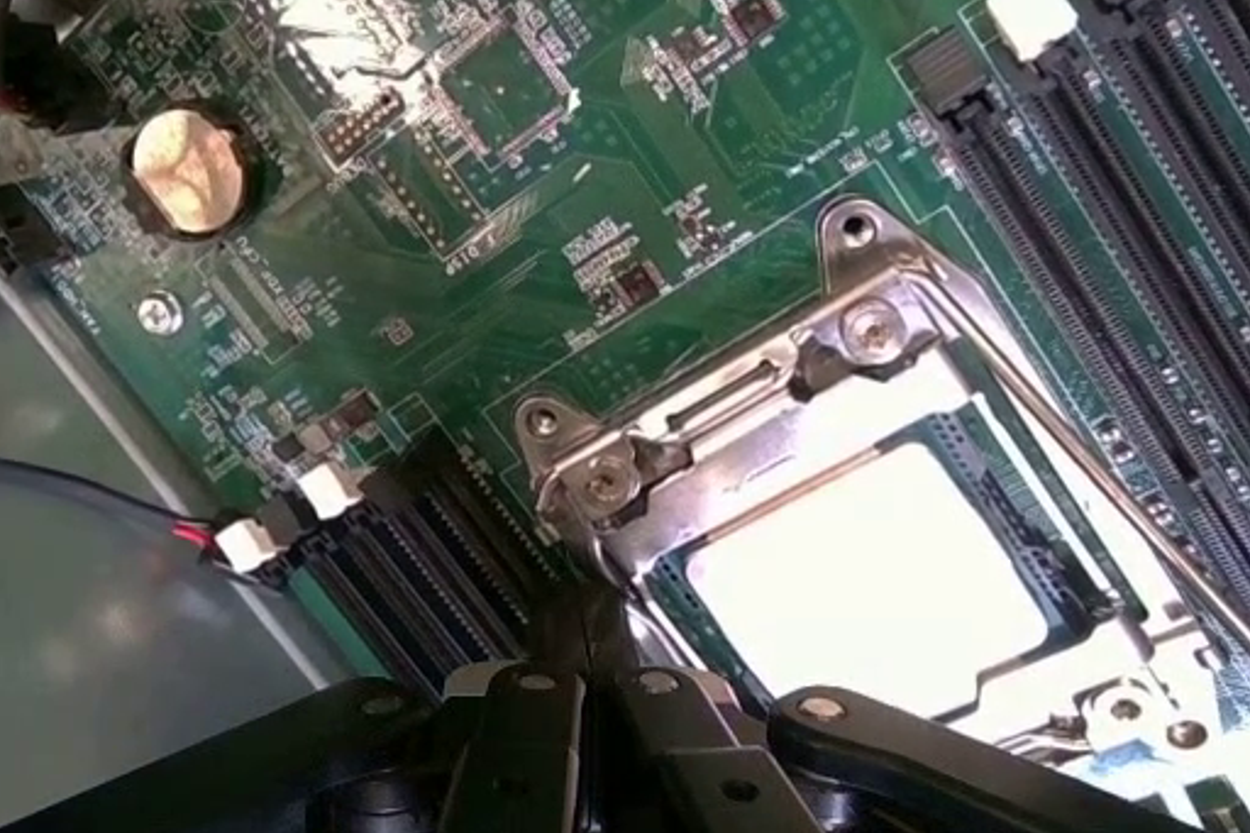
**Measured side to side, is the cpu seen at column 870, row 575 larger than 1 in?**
Yes

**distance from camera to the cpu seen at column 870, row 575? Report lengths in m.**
0.145 m

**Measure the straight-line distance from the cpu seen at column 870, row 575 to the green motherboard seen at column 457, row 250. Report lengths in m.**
0.081 m

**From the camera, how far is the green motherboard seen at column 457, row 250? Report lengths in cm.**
15.3 cm

